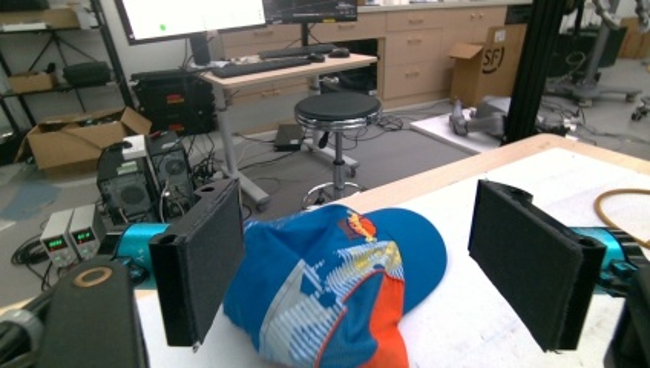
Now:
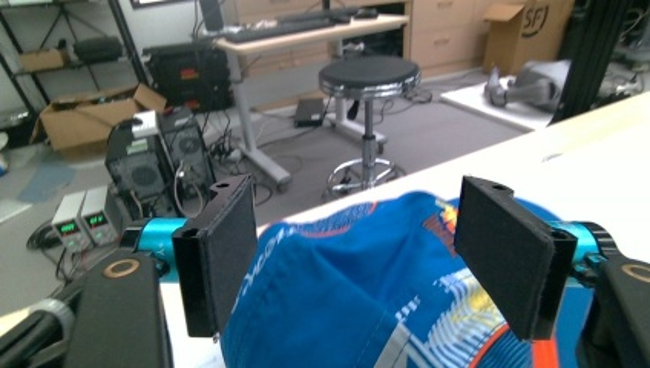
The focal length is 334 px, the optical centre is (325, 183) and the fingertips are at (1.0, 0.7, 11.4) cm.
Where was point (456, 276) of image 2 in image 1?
[347, 250]
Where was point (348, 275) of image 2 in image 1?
[285, 243]
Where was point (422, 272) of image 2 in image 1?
[329, 247]
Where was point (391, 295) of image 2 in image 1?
[310, 258]
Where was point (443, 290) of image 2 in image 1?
[338, 256]
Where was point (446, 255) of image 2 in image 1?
[345, 239]
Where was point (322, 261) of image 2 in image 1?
[270, 235]
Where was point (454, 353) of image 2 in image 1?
[341, 288]
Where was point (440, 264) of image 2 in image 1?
[340, 243]
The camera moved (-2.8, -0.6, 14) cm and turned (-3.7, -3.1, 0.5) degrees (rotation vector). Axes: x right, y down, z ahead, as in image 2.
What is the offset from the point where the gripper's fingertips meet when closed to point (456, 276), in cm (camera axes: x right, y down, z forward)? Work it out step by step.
Match in image 1: (347, 250)
Lens distortion: small
Corrected for the turn = (347, 250) rotated by (3.7, 3.1, -0.5) degrees = (365, 228)
Shift in x = 365 − 456 = -91 px
Pixels from centre = 365 − 325 = 40 px
Depth = (focal length × move right − pixels from centre × move ahead) / shift = (334 × (-2.8) − 40 × 14) / (-91) = (-935.2 − 560) / (-91) = -1495.2 / (-91) = 16.4 cm
Right of the camera = (x − centre x) × depth / focal length = (456 − 325) × 16.4 / 334 = 6.4 cm
Down from the camera = (y − centre y) × depth / focal length = (276 − 183) × 16.4 / 334 = 4.6 cm
From the fingertips = (right, down, depth) − fingertips = (6.4, 4.6, 16.4) − (1.0, 0.7, 11.4) = (5.4, 3.9, 5.0) cm
Would closing now pinch that exact spot? no
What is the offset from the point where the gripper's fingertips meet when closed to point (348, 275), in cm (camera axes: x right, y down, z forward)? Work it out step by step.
Match in image 1: (285, 243)
Lens distortion: small
Corrected for the turn = (285, 243) rotated by (3.7, 3.1, -0.5) degrees = (304, 221)
Shift in y = 221 − 275 = -54 px
Pixels from centre = 221 − 183 = 38 px
Depth = (focal length × move down − pixels from centre × move ahead) / shift = (334 × (-0.6) − 38 × 14) / (-54) = (-200.4 − 532) / (-54) = -732.4 / (-54) = 13.6 cm
Right of the camera = (x − centre x) × depth / focal length = (348 − 325) × 13.6 / 334 = 0.9 cm
Down from the camera = (y − centre y) × depth / focal length = (275 − 183) × 13.6 / 334 = 3.7 cm
From the fingertips = (right, down, depth) − fingertips = (0.9, 3.7, 13.6) − (1.0, 0.7, 11.4) = (-0.1, 3.0, 2.2) cm
Would closing now pinch that exact spot? no
